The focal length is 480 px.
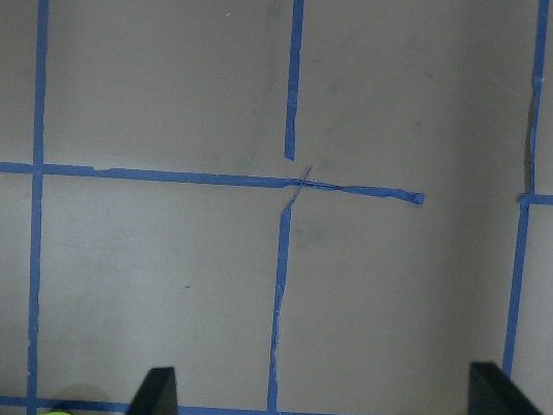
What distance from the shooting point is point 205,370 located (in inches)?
19.01

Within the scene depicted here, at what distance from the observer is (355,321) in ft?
1.57

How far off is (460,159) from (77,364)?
1.414 feet

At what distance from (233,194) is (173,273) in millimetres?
98

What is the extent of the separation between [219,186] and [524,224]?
305 millimetres

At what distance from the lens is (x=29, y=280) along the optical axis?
18.72 inches

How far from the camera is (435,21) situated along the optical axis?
45.7cm

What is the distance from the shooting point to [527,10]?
1.497ft

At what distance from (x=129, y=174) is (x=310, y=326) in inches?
9.15

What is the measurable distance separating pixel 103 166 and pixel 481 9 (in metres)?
0.40

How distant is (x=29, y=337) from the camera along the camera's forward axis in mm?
480

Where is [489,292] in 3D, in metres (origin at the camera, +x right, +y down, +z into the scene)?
(0.213, 0.085, 0.478)

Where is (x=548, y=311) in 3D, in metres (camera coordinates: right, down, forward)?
(0.274, 0.105, 0.479)

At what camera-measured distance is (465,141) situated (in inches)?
18.35

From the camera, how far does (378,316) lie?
0.48 meters

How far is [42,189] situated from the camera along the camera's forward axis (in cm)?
46.9

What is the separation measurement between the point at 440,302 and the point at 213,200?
9.76 inches

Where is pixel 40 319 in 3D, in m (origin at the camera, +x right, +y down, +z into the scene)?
(-0.234, 0.111, 0.479)
